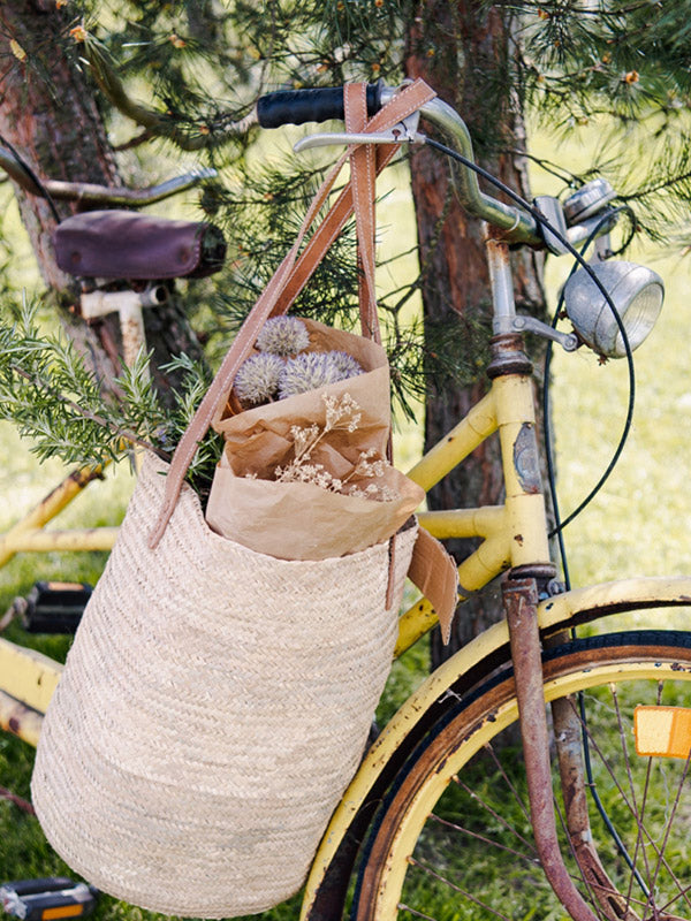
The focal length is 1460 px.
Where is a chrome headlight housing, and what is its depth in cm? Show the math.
Position in the image: (627, 302)
Endpoints: (571, 321), (663, 284)
Apparent size = sqrt((663 - 571)^2 + (321 - 284)^2) = 99 px
Real size ≈ 9.8 cm
Distance = focal length * real size / apparent size = 1460 * 9.8 / 99 = 144.5 cm
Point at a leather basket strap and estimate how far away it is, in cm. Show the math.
Position in the image: (276, 294)
Endpoints: (149, 542), (418, 80)
Apparent size = sqrt((418 - 149)^2 + (542 - 80)^2) = 535 px
Real size ≈ 51.1 cm
Distance = focal length * real size / apparent size = 1460 * 51.1 / 535 = 139.5 cm
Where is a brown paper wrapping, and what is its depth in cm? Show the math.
Position in the image: (340, 451)
Endpoints: (257, 550), (384, 352)
Apparent size = sqrt((384 - 257)^2 + (550 - 352)^2) = 235 px
Real size ≈ 21.7 cm
Distance = focal length * real size / apparent size = 1460 * 21.7 / 235 = 134.8 cm
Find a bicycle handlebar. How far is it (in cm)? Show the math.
Position in the image: (432, 113)
Endpoints: (266, 94), (543, 240)
Apparent size = sqrt((543 - 266)^2 + (240 - 94)^2) = 313 px
Real size ≈ 30.1 cm
Distance = focal length * real size / apparent size = 1460 * 30.1 / 313 = 140.4 cm
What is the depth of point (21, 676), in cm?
181.2
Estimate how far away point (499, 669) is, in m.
1.57
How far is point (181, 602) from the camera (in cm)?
139.6
